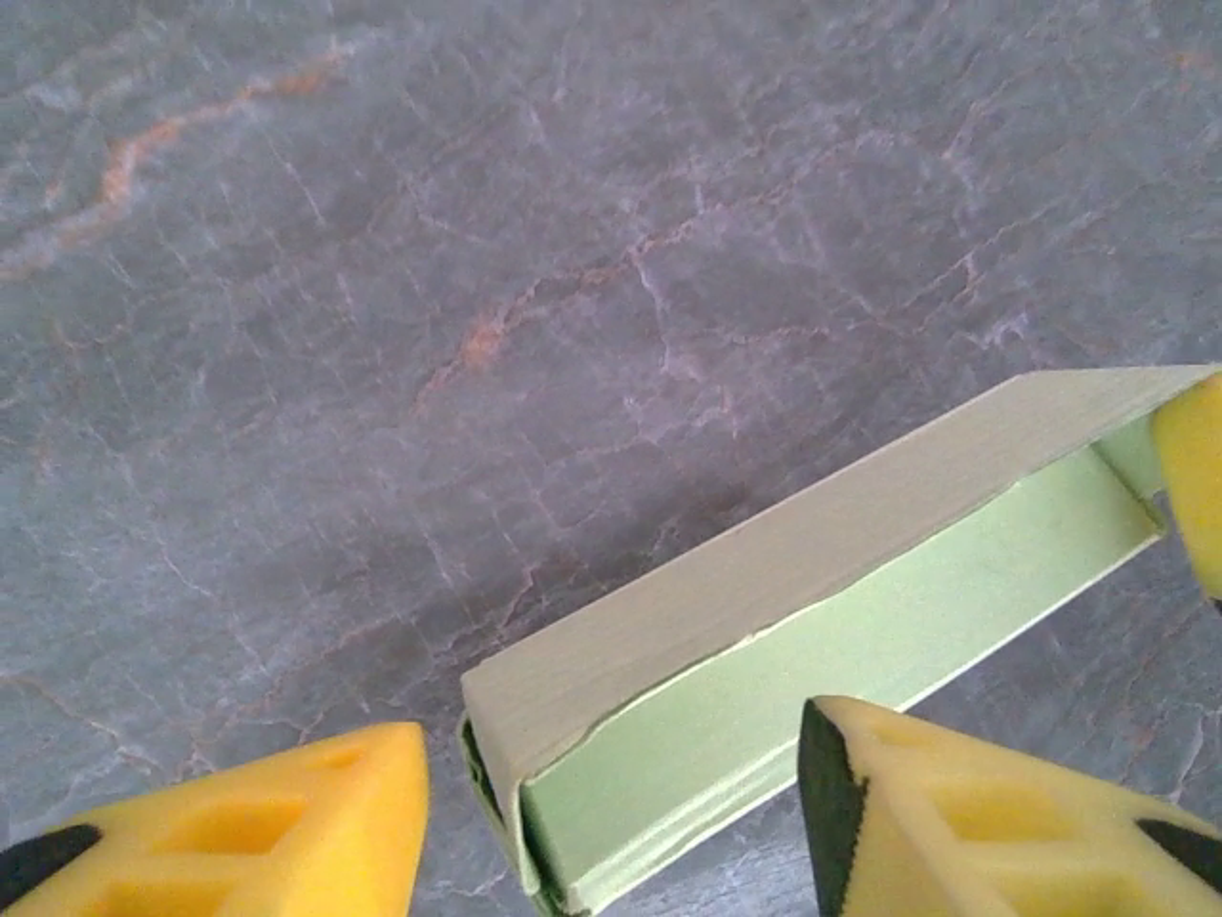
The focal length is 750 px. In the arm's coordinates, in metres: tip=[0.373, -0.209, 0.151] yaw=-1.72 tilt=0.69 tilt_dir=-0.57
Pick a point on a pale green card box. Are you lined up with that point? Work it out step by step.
Pale green card box: at (631, 774)
Going straight down, the gripper lands at: (563, 710)
Error right in the picture ≈ 0.014 m
Error up in the picture ≈ -0.013 m
Picture right, in the arm's axes = (cos(yaw), sin(yaw)) = (cos(-1.72), sin(-1.72)) = (-0.149, -0.989)
Picture up, in the arm's axes = (-sin(yaw), cos(yaw)) = (0.989, -0.149)
Move = error right × picture right + error up × picture up = 0.014 × (-0.149, -0.989) + (-0.013) × (0.989, -0.149) = (-0.015, -0.012) m
Goal = tip + move = (0.373, -0.209) + (-0.015, -0.012) = (0.358, -0.221) m
Distance to move = √((-0.015)² + (-0.012)²) = 0.019 m
Lined up (within 0.02 m)? 0.019 < 0.02, so yes
